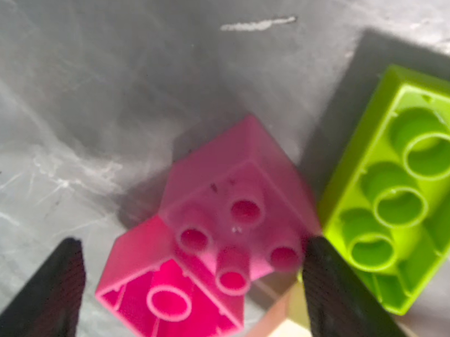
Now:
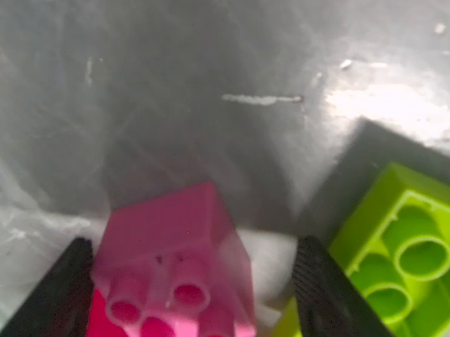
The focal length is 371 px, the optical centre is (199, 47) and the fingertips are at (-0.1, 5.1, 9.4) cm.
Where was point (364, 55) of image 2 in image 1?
out of view
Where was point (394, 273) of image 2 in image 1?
[406, 176]
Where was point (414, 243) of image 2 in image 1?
[421, 141]
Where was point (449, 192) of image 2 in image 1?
out of view
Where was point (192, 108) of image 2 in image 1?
[195, 42]
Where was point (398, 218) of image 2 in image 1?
[398, 115]
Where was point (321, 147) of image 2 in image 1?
[322, 65]
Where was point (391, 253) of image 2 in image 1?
[400, 156]
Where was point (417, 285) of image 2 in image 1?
[430, 186]
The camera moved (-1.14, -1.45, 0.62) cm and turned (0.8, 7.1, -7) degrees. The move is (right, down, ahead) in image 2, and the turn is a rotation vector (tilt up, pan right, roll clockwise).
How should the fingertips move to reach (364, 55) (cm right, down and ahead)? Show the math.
In image 1: out of view, so can't triangulate
Estimated depth ≈ 8.3 cm
Right of the camera = (x − centre x) × depth ÷ focal length = (364 − 199) × 8.3 ÷ 371 = 3.7 cm
Down from the camera = (y − centre y) × depth ÷ focal length = (55 − 47) × 8.3 ÷ 371 = 0.2 cm
Offset = (right, down, depth) − fingertips = (3.7, 0.2, 8.3) − (-0.1, 5.1, 9.4) = (3.8, -4.9, -1.1) cm
Between the fingers? no
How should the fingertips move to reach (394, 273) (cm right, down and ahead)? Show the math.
In image 1: (406, 176)
Lens distortion: small, but non-square pixels can throw off triangulation
Estimated depth ≈ 8.7 cm
Right of the camera ≈ 4.6 cm
Down from the camera ≈ 5.0 cm
Offset = (right, down, depth) − fingertips = (4.6, 5.0, 8.7) − (-0.1, 5.1, 9.4) = (4.7, -0.1, -0.7) cm
Between the fingers? maybe
